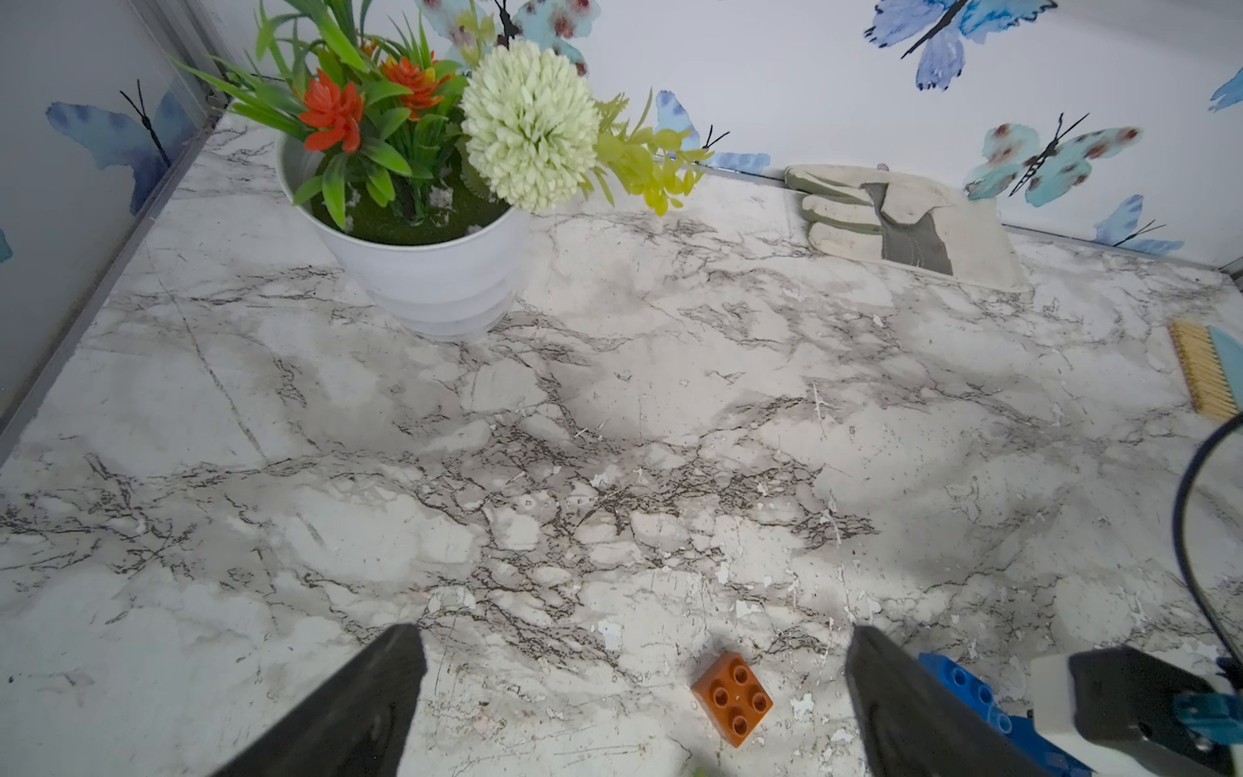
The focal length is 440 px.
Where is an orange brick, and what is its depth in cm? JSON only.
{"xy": [734, 697], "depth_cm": 24.4}
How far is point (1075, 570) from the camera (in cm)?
33.0
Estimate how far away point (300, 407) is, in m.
0.286
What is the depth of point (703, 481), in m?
0.311
